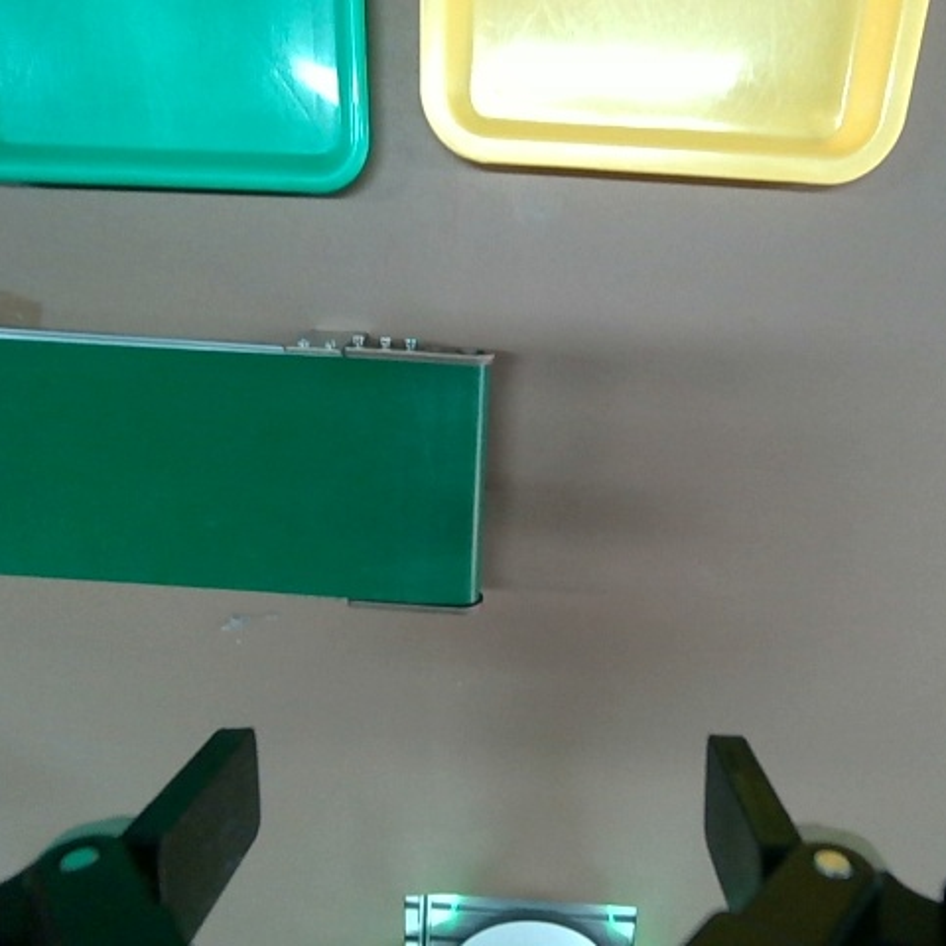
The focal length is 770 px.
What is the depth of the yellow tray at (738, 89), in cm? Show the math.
Physical size ~ 26.5 cm
Opposite edges: (422, 92), (909, 92)
Apparent size = 909 - 422 = 487 px
Depth = focal length * physical size / apparent size = 770 * 26.5 / 487 = 41.9 cm
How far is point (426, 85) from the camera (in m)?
0.414
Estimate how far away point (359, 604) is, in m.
0.470
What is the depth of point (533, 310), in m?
0.479
